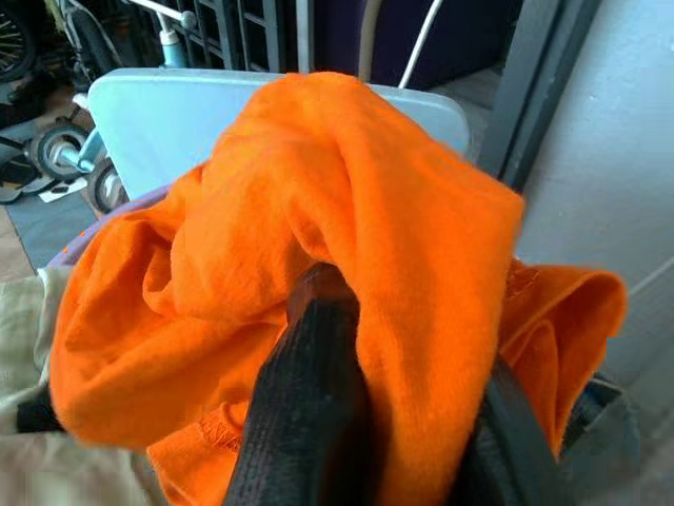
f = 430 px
Prompt: Looking at this photo, would you say the surface at 580,76 is nearer to the camera than the surface at 383,396?
Response: No

Prompt: how far away is the surface at 284,291 from the camera in this shot
A rough figure will do. Spell it out.
Response: Four inches

Prompt: Depth check: which is nearer the camera, the surface at 404,121 or the surface at 76,328?
Response: The surface at 404,121

Prompt: What distance separates the surface at 26,293 from the surface at 284,291? A rough figure will do. Spell it out.
Response: Ten inches

